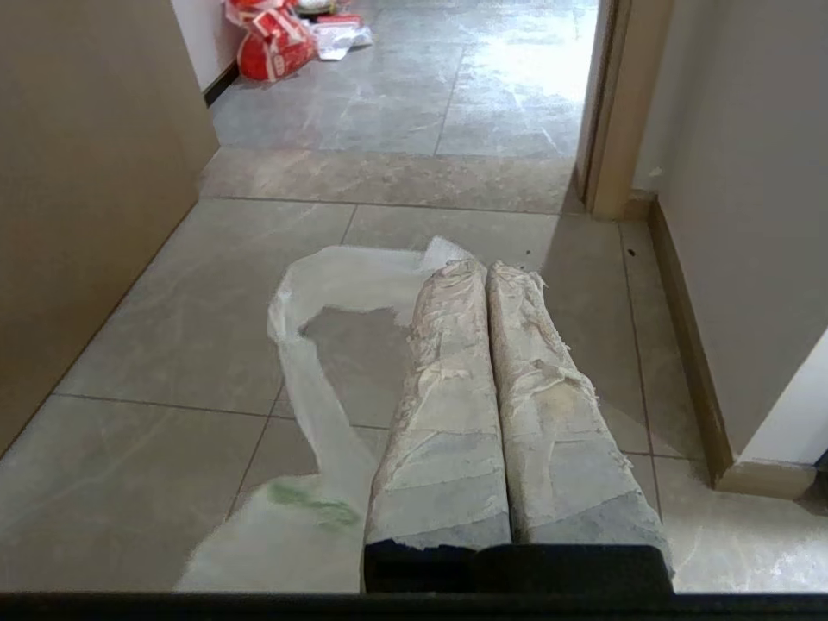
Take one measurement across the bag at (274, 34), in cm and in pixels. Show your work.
Actual size ≈ 22.2 cm
Edge pixels: (241, 43), (305, 27)
Size in pixels = √((305 − 241)² + (43 − 27)²) = 66 px
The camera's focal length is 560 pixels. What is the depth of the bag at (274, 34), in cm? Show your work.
Distance = focal length × actual size ÷ size in pixels = 560 × 22.2 ÷ 66 = 188.4 cm
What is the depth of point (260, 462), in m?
0.856
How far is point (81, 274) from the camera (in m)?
1.016
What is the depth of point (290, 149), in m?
1.545
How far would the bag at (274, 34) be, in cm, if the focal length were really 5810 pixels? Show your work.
Distance = focal length × actual size ÷ size in pixels = 5810 × 22.2 ÷ 66 = 1954.3 cm
